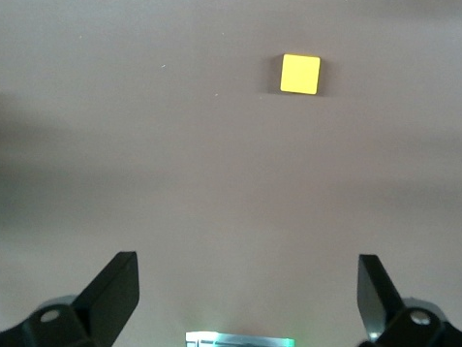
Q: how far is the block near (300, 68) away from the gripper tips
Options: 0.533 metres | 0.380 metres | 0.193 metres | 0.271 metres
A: 0.380 metres
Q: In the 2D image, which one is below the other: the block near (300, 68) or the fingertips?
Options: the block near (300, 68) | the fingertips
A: the fingertips
